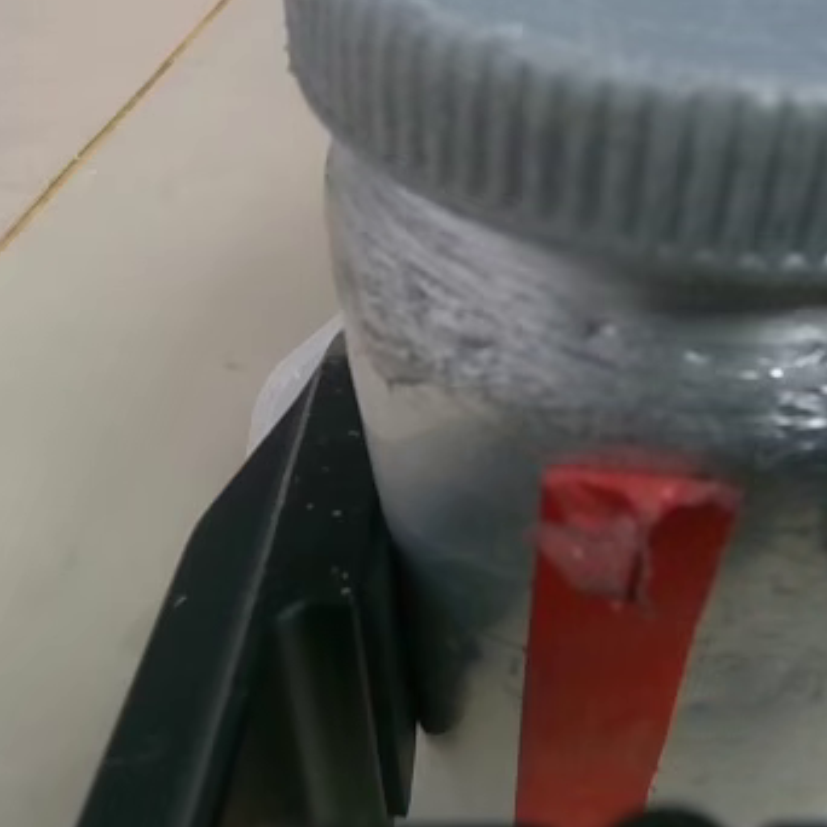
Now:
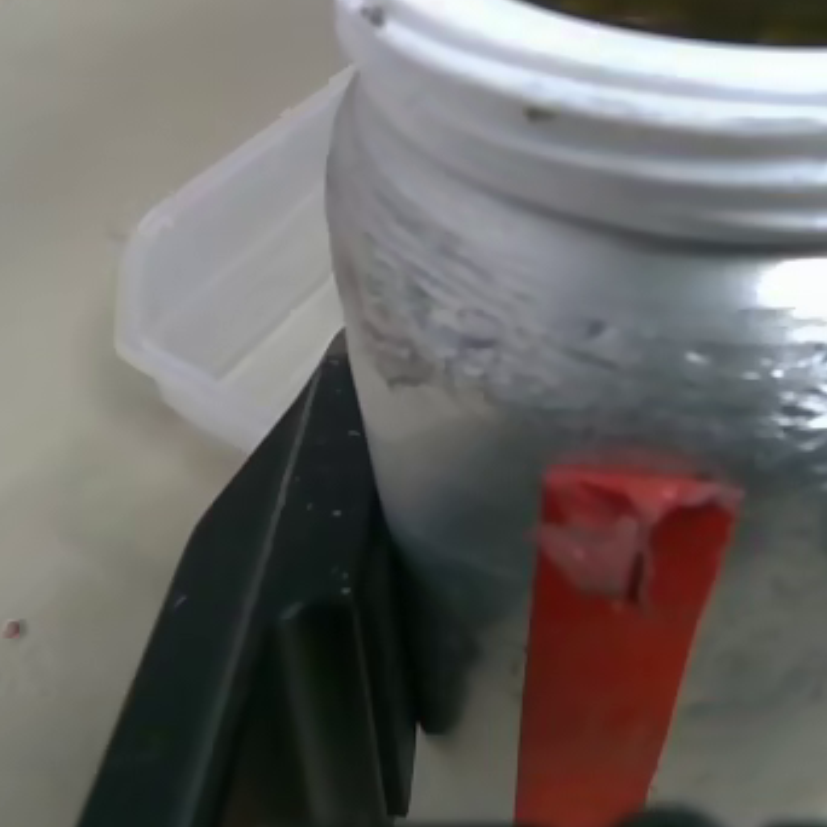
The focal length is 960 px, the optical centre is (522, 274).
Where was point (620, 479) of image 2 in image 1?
on the gripper
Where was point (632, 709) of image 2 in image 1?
on the gripper
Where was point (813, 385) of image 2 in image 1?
moved
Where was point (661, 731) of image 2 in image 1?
on the gripper
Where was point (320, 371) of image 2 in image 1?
on the gripper
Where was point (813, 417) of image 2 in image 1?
moved
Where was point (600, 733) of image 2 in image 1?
on the gripper
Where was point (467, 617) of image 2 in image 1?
on the gripper
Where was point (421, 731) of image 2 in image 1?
on the gripper
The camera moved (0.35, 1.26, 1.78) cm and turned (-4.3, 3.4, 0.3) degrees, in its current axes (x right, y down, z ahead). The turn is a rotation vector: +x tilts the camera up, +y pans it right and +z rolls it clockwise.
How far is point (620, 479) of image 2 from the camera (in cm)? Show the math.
Same point in image 1: it moves with the camera, so can't triangulate
Depth by eye ~ 5.5 cm
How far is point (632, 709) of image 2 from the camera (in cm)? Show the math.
Same point in image 1: it moves with the camera, so can't triangulate
Depth by eye ~ 6.0 cm
